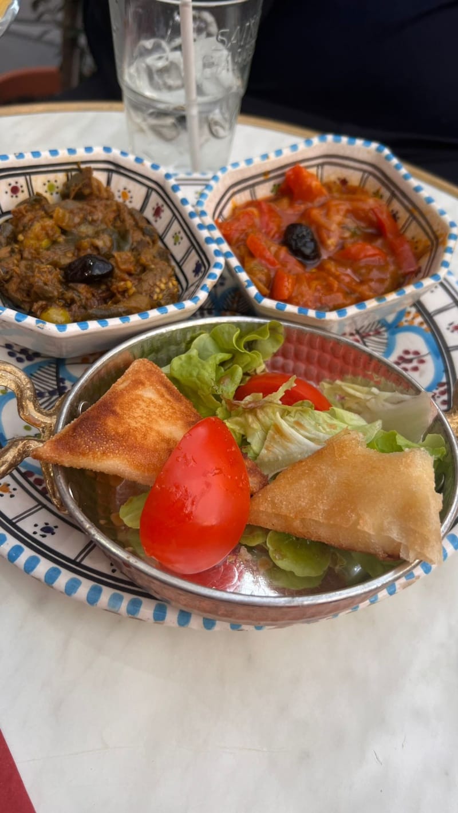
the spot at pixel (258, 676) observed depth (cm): 36.9
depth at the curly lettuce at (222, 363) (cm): 42.9
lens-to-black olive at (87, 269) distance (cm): 44.8
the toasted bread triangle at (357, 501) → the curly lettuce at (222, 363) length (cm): 10.9
